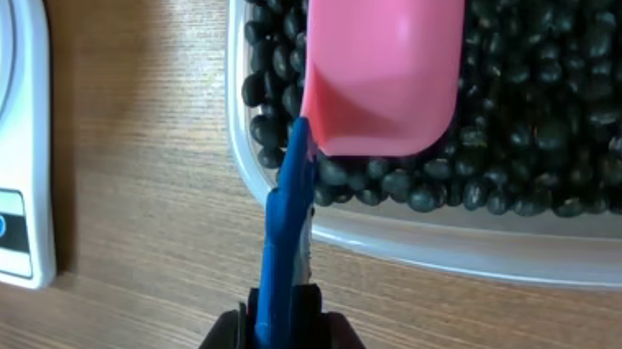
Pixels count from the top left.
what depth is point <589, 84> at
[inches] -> 6.7
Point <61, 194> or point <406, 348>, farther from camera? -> point <61, 194>
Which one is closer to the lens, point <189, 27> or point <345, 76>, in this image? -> point <345, 76>
